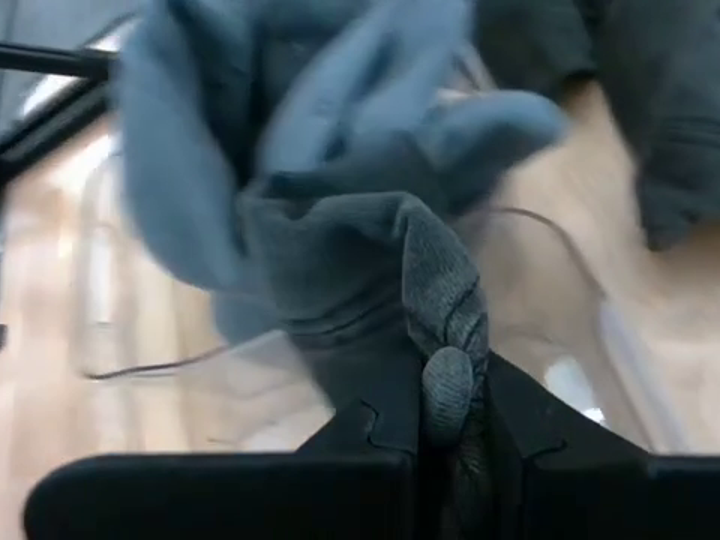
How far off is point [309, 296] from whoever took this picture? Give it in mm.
approx. 136 mm
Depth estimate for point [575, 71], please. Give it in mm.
approx. 296 mm
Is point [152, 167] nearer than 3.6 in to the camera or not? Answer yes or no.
no
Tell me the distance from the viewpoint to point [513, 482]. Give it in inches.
approx. 2.4 in
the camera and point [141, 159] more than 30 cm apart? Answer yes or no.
no
